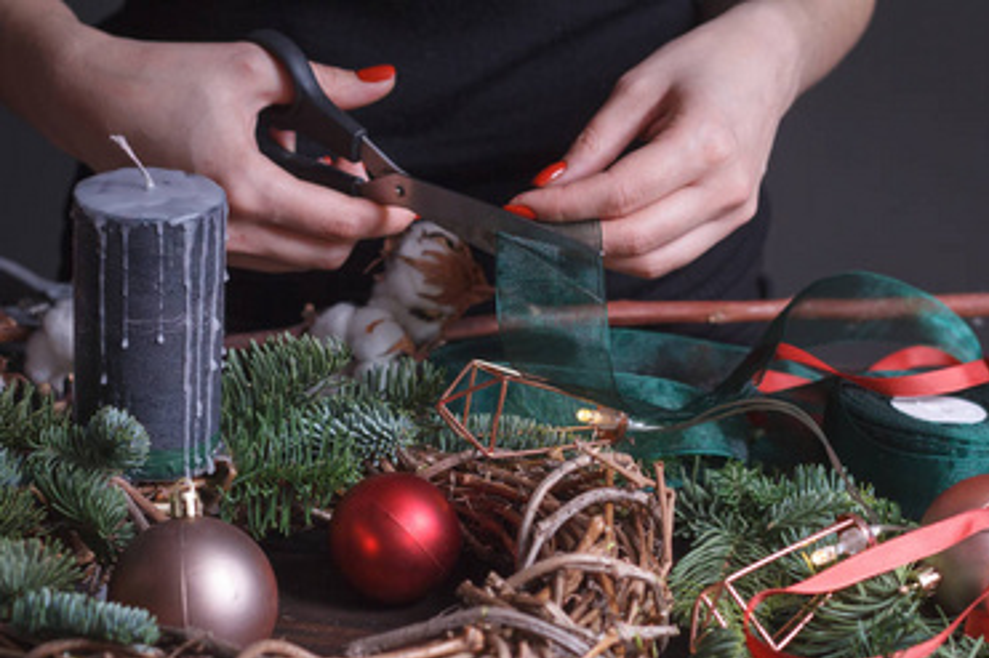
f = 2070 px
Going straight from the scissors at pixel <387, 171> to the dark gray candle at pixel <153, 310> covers 21.0 centimetres.
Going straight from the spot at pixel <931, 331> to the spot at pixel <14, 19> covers 53.3 centimetres.
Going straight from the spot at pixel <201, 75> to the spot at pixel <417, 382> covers 20.3 centimetres.
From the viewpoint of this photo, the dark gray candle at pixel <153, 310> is 85.3 centimetres away.
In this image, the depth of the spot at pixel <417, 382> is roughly 99.1 centimetres.
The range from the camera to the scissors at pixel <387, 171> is 103.3 centimetres.
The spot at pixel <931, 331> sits 108.2 centimetres from the camera.
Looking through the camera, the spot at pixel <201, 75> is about 105.2 centimetres away.
